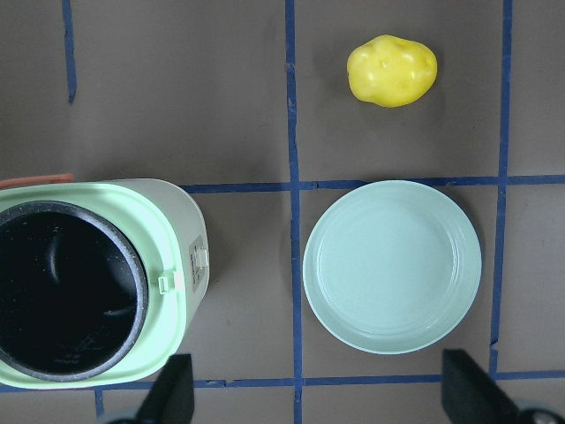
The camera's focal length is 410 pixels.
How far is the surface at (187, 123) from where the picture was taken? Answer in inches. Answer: Around 18.1 in.
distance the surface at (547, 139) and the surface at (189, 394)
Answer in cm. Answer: Around 48.1 cm.
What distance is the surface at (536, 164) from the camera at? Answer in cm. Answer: Around 46.5 cm.
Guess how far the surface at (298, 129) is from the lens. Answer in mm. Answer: Around 461 mm.
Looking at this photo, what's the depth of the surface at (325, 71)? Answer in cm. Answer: Around 45.2 cm.
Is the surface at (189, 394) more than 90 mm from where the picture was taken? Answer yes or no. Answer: Yes.
